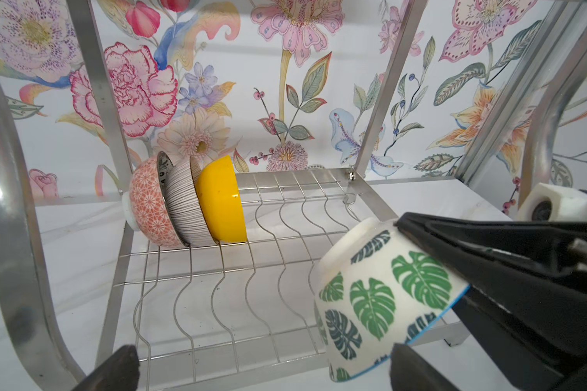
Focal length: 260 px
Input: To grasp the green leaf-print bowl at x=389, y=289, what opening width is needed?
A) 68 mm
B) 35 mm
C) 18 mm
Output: A)
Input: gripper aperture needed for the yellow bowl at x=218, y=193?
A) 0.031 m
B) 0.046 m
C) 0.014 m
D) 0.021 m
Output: B)
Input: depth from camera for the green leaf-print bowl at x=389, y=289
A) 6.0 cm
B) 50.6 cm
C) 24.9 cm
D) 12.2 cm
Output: D)
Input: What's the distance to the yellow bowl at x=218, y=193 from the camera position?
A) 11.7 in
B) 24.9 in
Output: A)
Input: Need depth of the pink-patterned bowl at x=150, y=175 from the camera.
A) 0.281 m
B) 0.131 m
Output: A)
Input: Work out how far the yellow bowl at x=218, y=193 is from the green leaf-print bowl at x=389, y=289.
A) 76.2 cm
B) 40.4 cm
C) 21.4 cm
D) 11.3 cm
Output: C)
